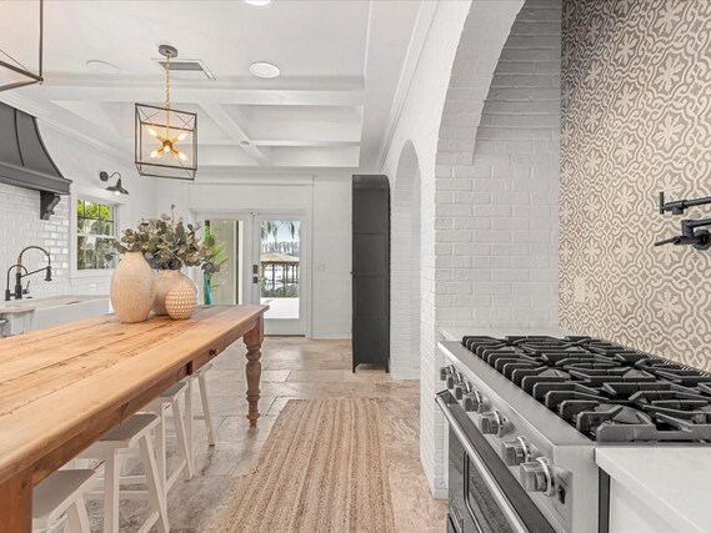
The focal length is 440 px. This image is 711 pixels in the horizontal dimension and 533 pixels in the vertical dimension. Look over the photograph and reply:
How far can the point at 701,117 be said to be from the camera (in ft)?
4.66

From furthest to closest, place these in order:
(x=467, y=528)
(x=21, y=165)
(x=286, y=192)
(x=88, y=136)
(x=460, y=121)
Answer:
(x=286, y=192) → (x=88, y=136) → (x=21, y=165) → (x=460, y=121) → (x=467, y=528)

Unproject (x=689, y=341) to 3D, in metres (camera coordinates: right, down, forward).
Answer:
(1.12, 0.25, 1.48)

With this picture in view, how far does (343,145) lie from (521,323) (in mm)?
4027

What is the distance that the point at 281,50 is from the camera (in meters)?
3.28

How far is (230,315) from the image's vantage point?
2.73m

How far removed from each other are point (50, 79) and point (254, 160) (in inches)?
119

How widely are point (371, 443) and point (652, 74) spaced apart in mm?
2566

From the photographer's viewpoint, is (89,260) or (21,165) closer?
(21,165)

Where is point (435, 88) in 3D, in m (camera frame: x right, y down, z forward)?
(0.44, -0.99, 2.44)

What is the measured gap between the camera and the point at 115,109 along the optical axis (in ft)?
17.1

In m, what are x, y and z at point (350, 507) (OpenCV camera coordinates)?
(-0.02, 1.22, 2.24)

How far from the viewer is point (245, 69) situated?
3.58m

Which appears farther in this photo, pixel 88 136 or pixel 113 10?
pixel 88 136

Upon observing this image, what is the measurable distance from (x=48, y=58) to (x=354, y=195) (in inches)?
115

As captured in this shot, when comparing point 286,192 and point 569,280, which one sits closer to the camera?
point 569,280

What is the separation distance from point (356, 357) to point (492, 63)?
3605 millimetres

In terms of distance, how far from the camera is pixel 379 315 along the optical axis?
16.4ft

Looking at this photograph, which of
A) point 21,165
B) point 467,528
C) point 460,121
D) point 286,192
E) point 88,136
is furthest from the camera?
point 286,192

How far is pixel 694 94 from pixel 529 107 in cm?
99

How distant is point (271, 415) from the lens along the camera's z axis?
3.59 metres

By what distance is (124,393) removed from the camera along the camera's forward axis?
1.17 metres

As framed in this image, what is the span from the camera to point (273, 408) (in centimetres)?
374
